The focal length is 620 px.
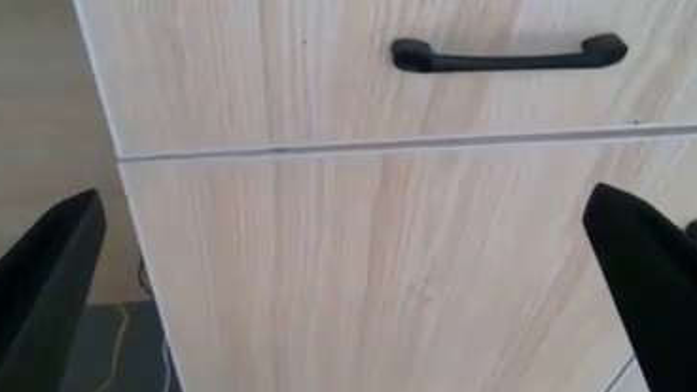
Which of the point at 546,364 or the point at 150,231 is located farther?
the point at 546,364

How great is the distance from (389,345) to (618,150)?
278 mm

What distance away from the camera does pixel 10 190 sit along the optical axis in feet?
3.340

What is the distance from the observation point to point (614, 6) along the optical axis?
39.2 centimetres

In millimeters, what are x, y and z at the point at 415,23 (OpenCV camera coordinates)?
(38, -98, 369)

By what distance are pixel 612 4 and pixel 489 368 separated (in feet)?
1.403

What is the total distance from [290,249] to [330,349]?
6.04 inches

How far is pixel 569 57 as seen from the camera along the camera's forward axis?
0.398 m

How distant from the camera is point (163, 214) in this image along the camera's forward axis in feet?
1.459

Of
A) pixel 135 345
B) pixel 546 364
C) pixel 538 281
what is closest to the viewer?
pixel 538 281

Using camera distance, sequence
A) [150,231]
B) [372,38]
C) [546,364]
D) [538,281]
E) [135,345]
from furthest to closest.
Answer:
1. [135,345]
2. [546,364]
3. [538,281]
4. [150,231]
5. [372,38]

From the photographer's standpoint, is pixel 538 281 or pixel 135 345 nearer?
pixel 538 281

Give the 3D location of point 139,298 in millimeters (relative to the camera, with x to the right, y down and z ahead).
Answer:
(-428, 210, 1240)

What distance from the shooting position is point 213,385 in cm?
61.3

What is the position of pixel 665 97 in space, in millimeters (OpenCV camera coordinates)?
(224, -69, 463)

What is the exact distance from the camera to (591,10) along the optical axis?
0.391m

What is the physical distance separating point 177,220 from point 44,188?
0.693 m

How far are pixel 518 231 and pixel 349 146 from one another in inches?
7.41

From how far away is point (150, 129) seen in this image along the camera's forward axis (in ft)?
1.265

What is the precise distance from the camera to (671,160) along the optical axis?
0.512 metres

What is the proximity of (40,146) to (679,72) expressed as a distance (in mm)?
883

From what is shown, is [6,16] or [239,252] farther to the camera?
[6,16]

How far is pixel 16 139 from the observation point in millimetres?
948
